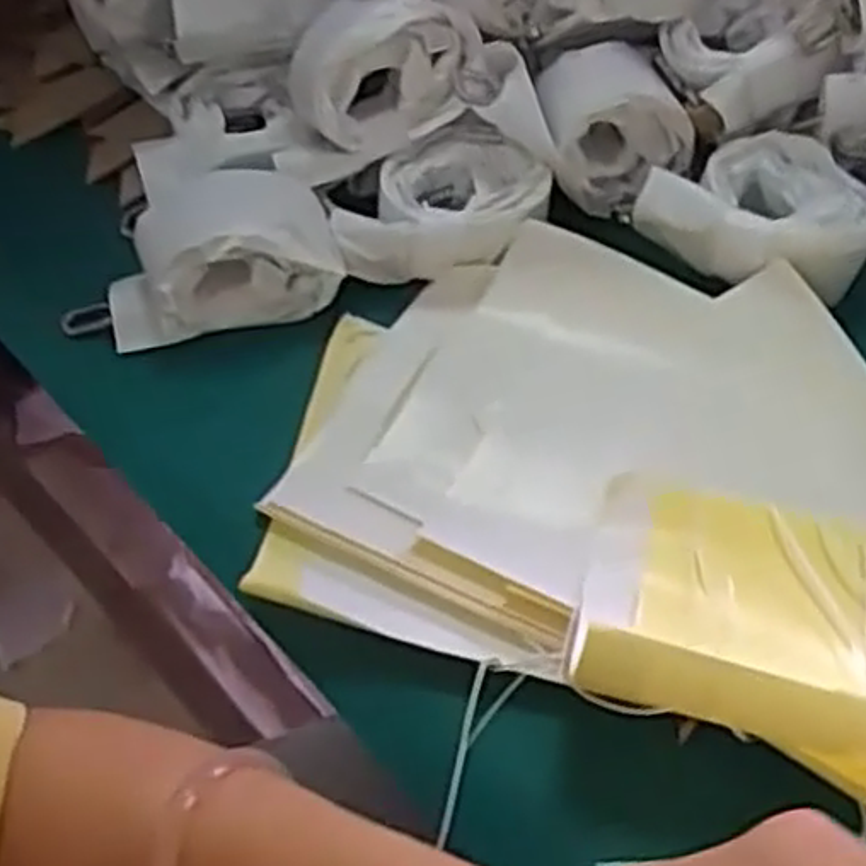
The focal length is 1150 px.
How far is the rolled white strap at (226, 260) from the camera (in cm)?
56.5
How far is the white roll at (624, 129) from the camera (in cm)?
60.3
